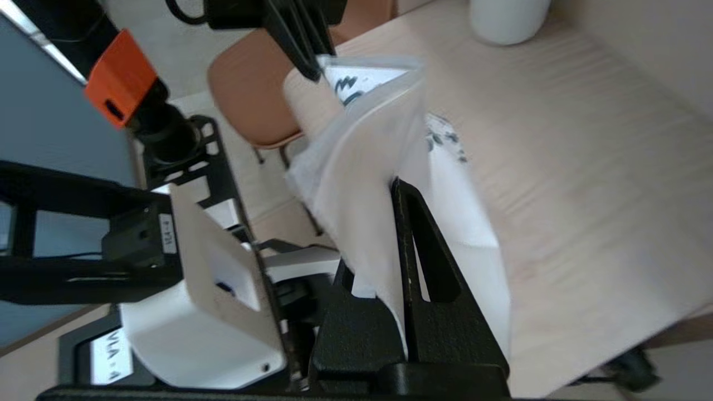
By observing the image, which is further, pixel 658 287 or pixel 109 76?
pixel 109 76

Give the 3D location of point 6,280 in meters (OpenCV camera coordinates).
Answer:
(-0.218, 0.050, 0.218)

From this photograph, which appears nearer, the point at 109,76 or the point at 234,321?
the point at 234,321

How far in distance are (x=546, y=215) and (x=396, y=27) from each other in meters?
0.33

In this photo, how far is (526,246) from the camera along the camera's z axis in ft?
1.07

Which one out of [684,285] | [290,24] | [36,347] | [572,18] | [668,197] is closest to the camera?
[290,24]

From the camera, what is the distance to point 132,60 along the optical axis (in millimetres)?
485

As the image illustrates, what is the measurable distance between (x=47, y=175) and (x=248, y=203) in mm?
1117

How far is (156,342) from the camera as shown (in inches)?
12.26

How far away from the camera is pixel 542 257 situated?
0.32 meters

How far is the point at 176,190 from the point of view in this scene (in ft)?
1.18

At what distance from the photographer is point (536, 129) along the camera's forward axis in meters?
0.39

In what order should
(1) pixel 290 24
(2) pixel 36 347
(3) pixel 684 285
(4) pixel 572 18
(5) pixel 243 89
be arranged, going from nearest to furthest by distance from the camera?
(1) pixel 290 24 → (3) pixel 684 285 → (4) pixel 572 18 → (5) pixel 243 89 → (2) pixel 36 347

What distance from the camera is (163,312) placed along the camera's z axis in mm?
290

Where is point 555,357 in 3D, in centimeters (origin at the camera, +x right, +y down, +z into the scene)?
(15.2, 12.3, 27.5)

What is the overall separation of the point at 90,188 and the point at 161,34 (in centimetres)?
212.2

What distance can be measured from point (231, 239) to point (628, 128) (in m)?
0.48

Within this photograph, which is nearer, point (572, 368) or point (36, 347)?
point (572, 368)

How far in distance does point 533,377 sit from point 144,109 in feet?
1.97

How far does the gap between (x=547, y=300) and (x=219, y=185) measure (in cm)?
53.3

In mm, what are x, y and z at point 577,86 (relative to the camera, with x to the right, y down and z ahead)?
(247, -128, 404)

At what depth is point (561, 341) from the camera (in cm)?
27.9

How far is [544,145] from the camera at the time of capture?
0.38 metres
